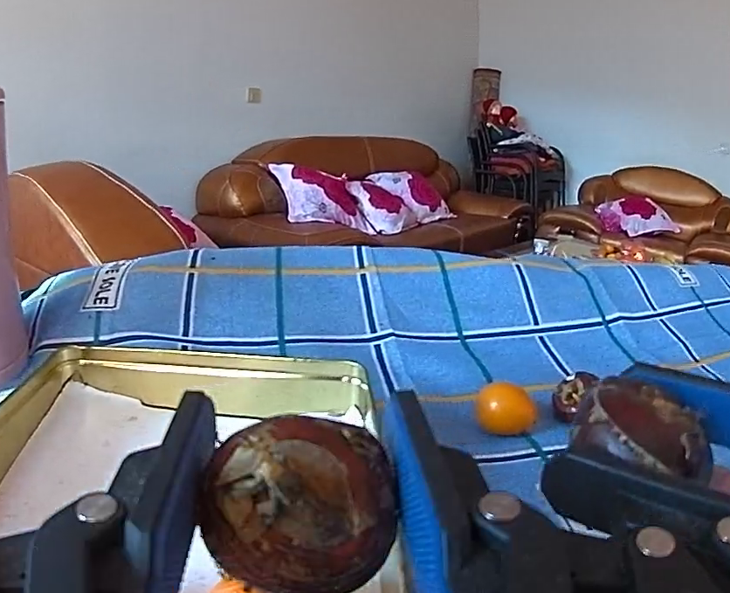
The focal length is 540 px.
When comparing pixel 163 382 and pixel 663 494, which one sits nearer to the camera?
pixel 663 494

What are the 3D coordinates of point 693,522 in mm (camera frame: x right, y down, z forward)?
(68, 46, 87)

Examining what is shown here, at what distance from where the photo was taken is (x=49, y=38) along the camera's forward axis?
192.1 cm

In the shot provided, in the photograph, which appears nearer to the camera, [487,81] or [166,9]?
[166,9]

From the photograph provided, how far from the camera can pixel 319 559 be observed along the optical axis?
0.295 feet

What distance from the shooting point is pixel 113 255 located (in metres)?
1.14

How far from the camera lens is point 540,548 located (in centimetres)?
7.2

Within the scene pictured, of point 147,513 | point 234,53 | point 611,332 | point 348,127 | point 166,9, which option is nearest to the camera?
point 147,513

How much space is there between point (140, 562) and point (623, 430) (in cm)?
10.6

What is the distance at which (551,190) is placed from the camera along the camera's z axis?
4128 mm

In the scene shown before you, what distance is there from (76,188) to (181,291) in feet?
3.39

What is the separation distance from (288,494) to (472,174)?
15.381 feet

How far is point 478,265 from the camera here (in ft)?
1.67

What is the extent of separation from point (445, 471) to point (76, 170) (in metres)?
1.51

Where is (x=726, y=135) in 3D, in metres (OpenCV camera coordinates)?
(2.870, -1.184, 3.341)

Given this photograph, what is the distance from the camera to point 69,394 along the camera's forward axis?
11.84 inches

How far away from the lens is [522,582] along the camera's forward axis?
0.07 m

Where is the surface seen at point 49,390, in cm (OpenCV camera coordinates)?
(-19.2, 6.1, 28.4)

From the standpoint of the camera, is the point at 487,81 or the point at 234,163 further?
the point at 487,81

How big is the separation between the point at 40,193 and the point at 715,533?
148.9 cm

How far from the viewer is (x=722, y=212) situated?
3186 mm

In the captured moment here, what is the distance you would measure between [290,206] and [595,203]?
2357 millimetres

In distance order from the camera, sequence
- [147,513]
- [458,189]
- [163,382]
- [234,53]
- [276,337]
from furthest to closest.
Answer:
1. [458,189]
2. [234,53]
3. [276,337]
4. [163,382]
5. [147,513]
